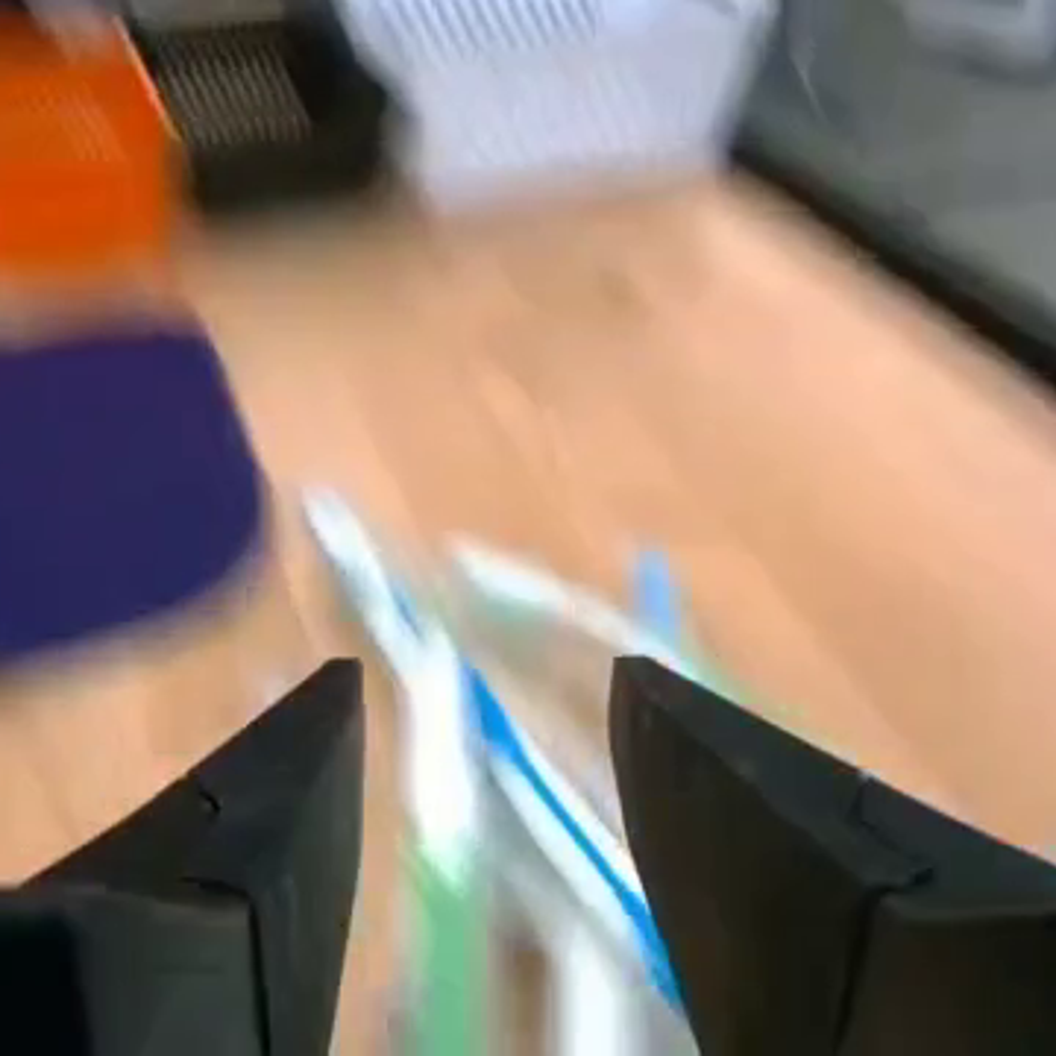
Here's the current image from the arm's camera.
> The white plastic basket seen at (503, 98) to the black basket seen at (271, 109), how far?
16.8 centimetres
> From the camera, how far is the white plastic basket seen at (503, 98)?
43.1 centimetres
